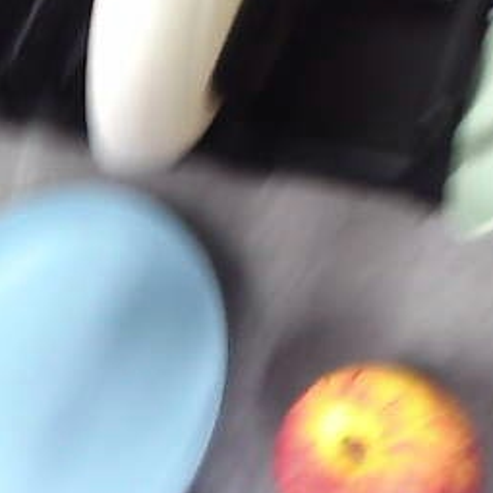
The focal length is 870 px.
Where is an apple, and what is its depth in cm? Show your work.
Position in the image: (379, 466)
Opposite edges: (275, 464), (482, 464)
Size in the image = 482 - 275 = 207 px
Physical size ≈ 7.3 cm
Distance = focal length × physical size / size in the image = 870 × 7.3 / 207 = 30.7 cm
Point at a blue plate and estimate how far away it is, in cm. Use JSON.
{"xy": [74, 318], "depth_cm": 44.5}
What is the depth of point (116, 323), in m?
0.434
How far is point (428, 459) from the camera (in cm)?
29.3
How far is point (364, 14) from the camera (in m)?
0.451
